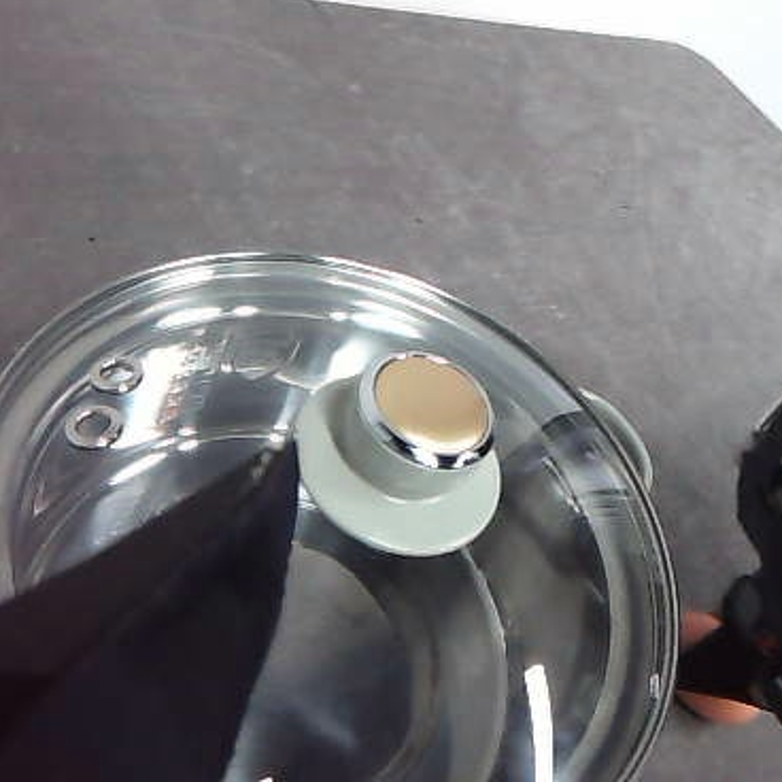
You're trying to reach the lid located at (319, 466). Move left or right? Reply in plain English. The lateral correction needed for the lid located at (319, 466) is to the left.
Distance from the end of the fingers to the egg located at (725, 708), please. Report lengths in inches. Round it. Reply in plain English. The egg located at (725, 708) lies roughly 16 in from the fingertips.
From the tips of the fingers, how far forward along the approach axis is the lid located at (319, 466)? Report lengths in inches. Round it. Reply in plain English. The approach depth from the fingertips to the lid located at (319, 466) is about 5 in.
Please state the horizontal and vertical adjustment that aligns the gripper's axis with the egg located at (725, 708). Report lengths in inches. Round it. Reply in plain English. To center the egg located at (725, 708) on the tool axis, the gripper moves 4 in right and 12 in down.
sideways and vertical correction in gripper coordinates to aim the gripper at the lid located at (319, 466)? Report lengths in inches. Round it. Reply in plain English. The in-plane displacement from the gripper axis to the lid located at (319, 466) amounts to 2 in left and 3 in down.
